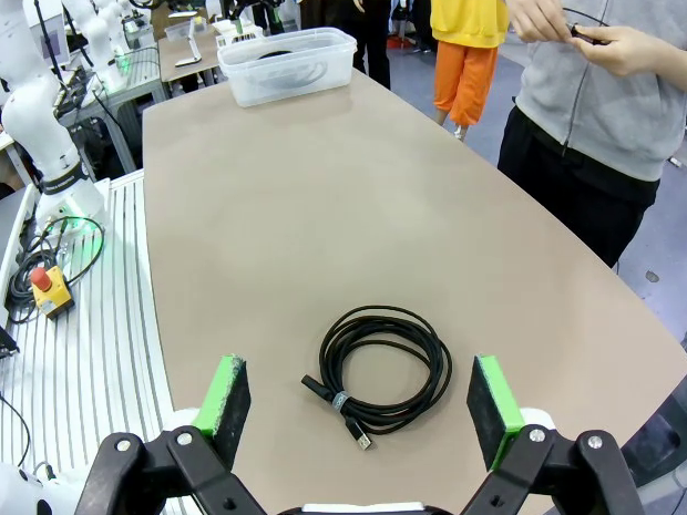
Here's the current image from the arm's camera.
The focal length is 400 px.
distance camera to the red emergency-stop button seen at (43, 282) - 638 mm.
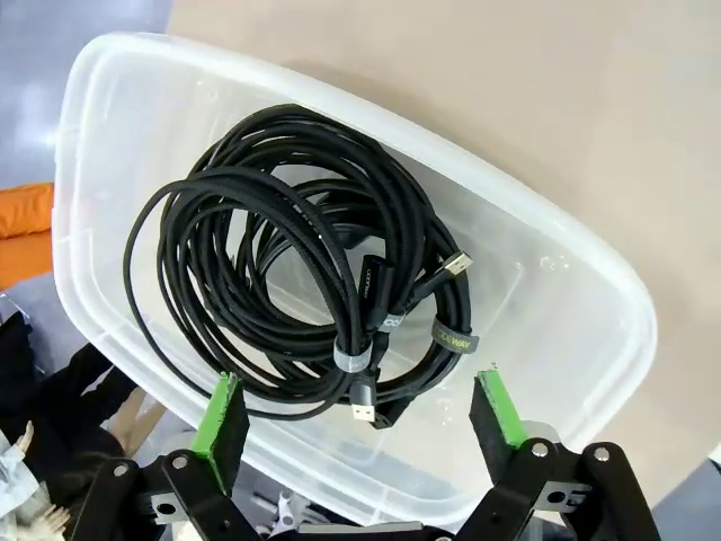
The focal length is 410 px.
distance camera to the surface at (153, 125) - 249 mm.
